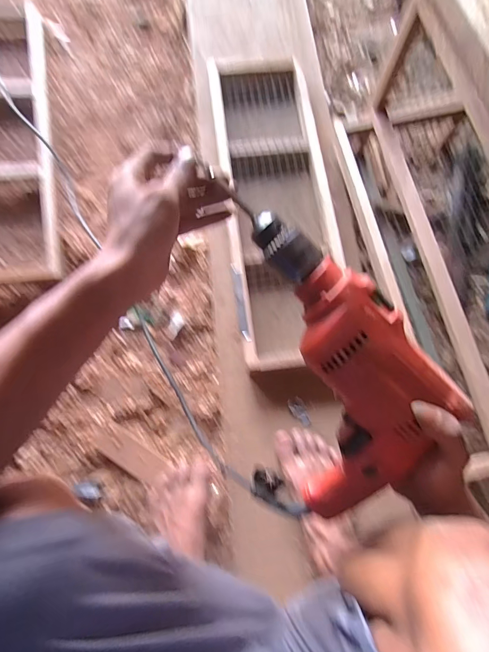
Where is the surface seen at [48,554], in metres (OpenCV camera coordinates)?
(-0.117, 0.137, 0.227)

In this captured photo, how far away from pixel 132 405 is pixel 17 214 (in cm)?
43.1

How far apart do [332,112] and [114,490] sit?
0.863 m

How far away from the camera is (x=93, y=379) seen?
666 mm

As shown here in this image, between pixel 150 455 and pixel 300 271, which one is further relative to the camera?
pixel 150 455

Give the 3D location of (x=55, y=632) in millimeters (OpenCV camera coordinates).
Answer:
(-113, 184, 228)

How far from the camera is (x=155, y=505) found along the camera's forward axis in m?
0.600

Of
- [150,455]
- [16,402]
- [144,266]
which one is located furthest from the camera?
[150,455]

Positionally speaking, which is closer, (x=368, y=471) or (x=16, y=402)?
(x=16, y=402)

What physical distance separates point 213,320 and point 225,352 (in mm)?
69

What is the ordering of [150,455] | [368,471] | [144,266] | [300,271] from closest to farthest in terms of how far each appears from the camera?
1. [144,266]
2. [300,271]
3. [368,471]
4. [150,455]

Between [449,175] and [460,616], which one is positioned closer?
[460,616]

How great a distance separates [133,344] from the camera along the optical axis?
683 millimetres

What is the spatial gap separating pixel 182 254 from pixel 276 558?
536 mm

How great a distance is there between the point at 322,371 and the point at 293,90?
698 mm

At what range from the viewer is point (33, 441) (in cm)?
62.5

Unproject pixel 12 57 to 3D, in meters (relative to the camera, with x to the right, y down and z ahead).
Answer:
(-0.494, -0.573, 0.808)

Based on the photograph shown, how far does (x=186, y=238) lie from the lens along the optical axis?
718 millimetres

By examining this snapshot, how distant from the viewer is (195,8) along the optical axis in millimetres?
864

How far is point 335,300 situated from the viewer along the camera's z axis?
297 mm

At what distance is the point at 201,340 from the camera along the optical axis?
68.4cm

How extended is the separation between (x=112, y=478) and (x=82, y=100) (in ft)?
2.506

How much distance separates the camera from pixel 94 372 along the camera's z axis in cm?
67.0
